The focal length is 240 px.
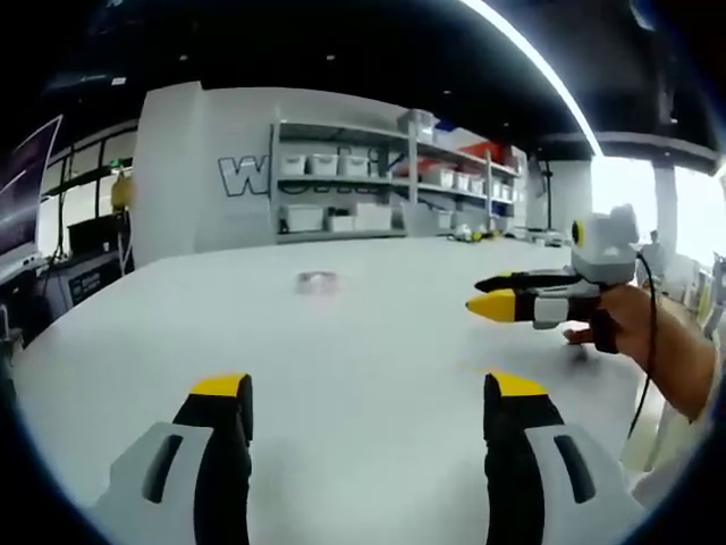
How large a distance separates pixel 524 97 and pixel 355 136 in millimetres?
2683

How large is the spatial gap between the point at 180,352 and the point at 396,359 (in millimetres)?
234

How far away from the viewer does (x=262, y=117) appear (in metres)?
2.243

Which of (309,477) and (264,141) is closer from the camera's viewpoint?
(309,477)

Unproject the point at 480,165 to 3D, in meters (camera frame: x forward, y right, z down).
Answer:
(3.323, 1.826, -1.731)

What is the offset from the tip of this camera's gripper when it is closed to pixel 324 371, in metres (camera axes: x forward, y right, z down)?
(0.074, -0.034, 0.037)

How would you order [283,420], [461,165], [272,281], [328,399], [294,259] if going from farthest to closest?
1. [461,165]
2. [294,259]
3. [272,281]
4. [328,399]
5. [283,420]

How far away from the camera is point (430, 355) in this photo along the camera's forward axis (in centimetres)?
22.1

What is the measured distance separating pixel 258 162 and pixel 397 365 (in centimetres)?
284.9

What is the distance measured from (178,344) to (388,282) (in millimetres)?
377

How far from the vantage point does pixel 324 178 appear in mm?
2237

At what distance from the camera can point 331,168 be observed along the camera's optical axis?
2.348 m

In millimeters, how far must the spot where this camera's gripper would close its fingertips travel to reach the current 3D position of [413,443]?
64

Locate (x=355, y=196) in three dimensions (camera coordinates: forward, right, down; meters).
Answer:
(3.068, -0.151, -0.991)

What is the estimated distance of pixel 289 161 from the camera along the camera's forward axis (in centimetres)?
211.2

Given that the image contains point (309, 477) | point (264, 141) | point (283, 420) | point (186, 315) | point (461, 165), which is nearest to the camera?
point (309, 477)

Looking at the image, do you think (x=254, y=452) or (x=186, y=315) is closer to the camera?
(x=254, y=452)

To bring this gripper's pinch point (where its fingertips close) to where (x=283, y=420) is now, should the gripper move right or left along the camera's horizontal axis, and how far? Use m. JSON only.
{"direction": "left", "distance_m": 0.056}

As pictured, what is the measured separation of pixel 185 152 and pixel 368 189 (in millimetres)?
2376

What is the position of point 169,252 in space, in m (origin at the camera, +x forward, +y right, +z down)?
(1.989, -2.163, -0.219)

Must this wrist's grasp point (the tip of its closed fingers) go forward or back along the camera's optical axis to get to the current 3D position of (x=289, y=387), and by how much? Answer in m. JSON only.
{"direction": "forward", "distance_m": 0.049}

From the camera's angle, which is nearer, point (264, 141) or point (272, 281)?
point (272, 281)

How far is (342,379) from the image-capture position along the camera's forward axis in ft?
0.619

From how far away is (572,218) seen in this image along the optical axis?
146.16 inches

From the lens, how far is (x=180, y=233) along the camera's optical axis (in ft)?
6.720

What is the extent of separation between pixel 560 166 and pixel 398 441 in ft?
20.142

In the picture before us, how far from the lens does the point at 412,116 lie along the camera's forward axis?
257.1 centimetres
